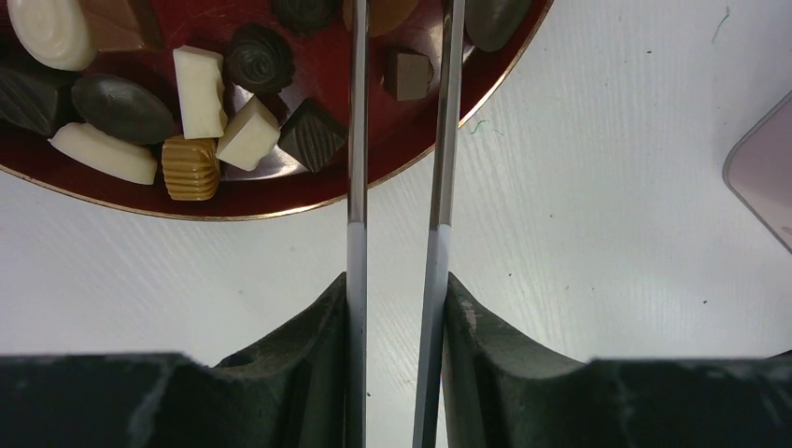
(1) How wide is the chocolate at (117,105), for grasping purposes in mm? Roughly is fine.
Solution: around 24 mm
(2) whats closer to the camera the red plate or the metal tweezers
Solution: the metal tweezers
